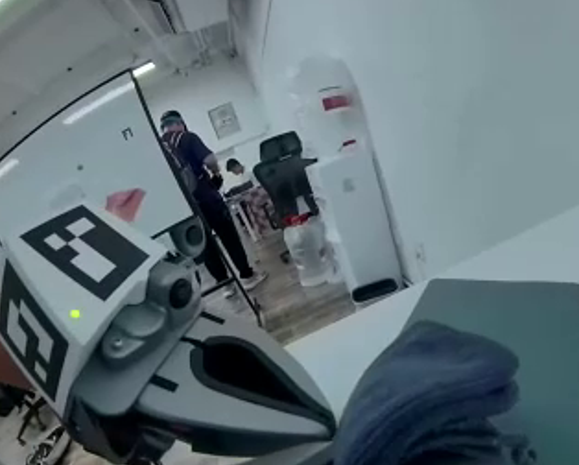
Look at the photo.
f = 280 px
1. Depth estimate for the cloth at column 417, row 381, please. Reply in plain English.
3.0 inches.
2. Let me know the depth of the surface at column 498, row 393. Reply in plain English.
It's about 2.7 inches away.
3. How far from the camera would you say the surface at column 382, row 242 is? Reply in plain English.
Estimated at 54.5 inches.
